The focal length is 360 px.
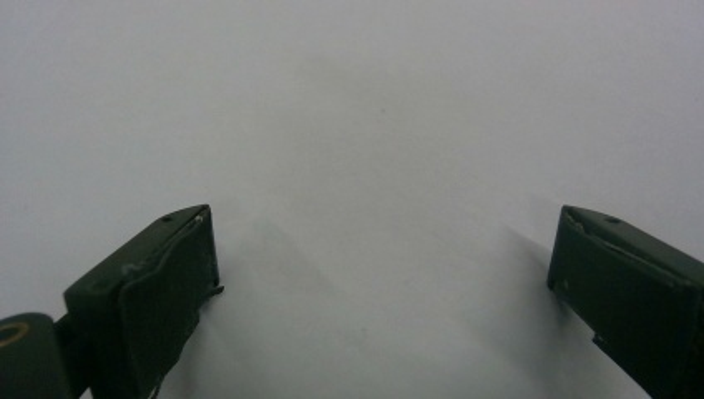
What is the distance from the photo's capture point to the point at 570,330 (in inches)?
3.68

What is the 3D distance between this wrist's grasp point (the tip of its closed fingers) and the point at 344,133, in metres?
0.032

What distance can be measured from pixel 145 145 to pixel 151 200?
0.85 inches

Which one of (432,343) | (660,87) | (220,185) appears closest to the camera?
(432,343)

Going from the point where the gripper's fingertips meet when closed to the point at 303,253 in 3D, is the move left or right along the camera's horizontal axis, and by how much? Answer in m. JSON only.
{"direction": "left", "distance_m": 0.022}

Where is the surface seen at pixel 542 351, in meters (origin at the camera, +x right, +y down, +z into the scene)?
(0.048, 0.039, 0.091)

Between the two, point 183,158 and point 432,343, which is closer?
point 432,343

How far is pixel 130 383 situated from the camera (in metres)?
0.057

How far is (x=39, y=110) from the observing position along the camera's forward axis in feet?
0.413

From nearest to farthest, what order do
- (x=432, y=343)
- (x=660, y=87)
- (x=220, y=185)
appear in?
(x=432, y=343) → (x=220, y=185) → (x=660, y=87)

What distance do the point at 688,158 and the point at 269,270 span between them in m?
0.139

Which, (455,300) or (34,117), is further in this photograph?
(34,117)

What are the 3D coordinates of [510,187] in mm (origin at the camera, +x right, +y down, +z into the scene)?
(50, -4, 112)

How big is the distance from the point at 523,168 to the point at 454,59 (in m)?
0.052

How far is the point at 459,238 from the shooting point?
10.4 centimetres

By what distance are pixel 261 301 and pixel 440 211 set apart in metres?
0.057

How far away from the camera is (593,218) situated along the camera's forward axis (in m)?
0.076

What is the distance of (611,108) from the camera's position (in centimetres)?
12.7

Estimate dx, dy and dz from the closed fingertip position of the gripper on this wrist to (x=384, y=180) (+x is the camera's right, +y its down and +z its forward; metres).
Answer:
(0.001, -0.012, 0.001)

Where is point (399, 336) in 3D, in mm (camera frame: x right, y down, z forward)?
(12, 35, 92)

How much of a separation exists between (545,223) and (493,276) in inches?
0.96

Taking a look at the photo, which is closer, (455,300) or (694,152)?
(455,300)

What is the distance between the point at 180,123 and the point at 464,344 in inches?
4.41

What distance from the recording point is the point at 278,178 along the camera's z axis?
0.372 feet

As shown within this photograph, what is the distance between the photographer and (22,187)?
0.112 m

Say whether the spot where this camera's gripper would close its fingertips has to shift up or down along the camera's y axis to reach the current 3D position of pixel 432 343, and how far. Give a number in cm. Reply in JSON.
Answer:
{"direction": "down", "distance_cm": 3.0}

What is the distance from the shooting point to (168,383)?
3.45 inches
